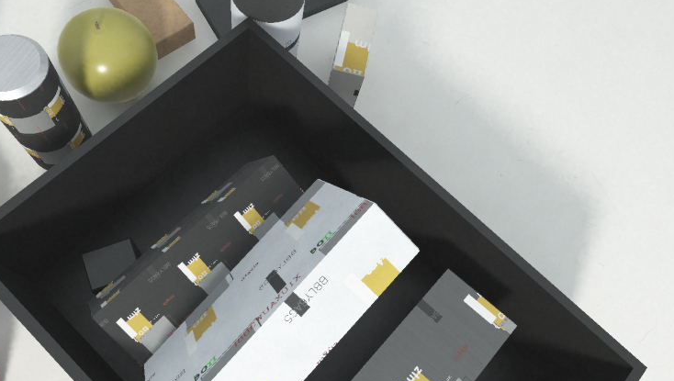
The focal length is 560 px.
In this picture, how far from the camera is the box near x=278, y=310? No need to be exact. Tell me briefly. Looks like 29 centimetres.
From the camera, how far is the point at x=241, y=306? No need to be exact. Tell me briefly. Roughly 32 centimetres.
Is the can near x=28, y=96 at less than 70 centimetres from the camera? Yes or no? yes
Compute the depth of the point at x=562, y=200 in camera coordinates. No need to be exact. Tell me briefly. The depth is 56 centimetres.
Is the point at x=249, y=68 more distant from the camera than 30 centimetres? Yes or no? yes
